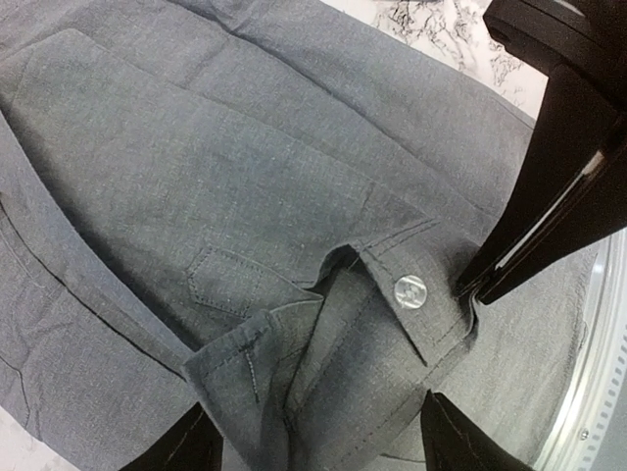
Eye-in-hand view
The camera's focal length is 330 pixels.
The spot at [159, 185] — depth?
It's roughly 15.1 centimetres from the lens.
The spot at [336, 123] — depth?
It's roughly 17.7 centimetres from the lens.
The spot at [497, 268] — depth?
It's roughly 10.1 centimetres from the lens.
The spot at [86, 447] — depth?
It's roughly 11.9 centimetres from the lens.
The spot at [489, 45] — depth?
It's roughly 22.1 centimetres from the lens.
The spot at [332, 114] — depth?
It's roughly 17.7 centimetres from the lens.
